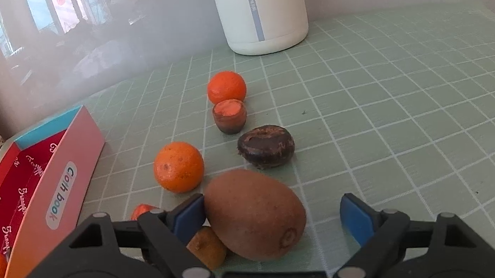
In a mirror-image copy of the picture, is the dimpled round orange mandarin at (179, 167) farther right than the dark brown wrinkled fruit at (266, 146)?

yes

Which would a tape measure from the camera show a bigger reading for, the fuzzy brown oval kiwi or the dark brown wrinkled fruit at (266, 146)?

the dark brown wrinkled fruit

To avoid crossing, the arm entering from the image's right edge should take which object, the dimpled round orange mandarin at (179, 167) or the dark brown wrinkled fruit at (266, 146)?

the dark brown wrinkled fruit

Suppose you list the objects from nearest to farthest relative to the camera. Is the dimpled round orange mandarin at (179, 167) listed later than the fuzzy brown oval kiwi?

yes

